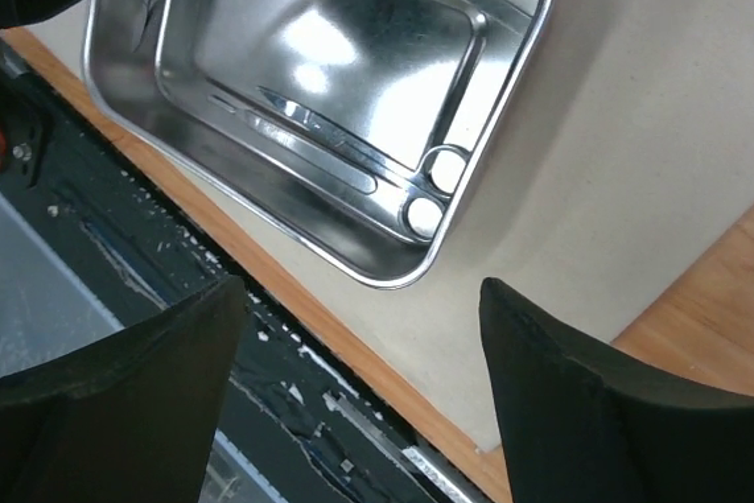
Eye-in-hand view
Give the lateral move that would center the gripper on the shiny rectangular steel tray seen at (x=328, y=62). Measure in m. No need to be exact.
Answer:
Should be 0.02 meters left.
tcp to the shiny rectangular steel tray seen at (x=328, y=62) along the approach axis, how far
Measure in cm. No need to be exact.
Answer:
Close to 16 centimeters.
